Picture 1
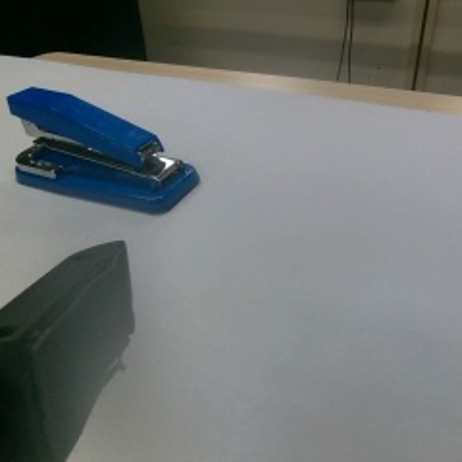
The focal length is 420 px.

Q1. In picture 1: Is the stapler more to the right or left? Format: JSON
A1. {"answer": "left"}

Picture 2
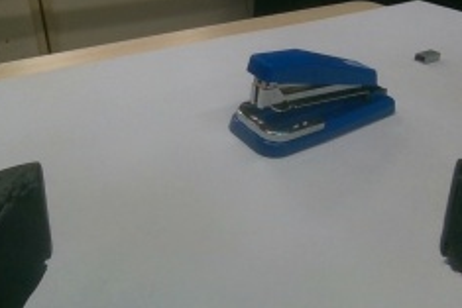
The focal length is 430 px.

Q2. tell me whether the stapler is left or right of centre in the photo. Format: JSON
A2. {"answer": "right"}

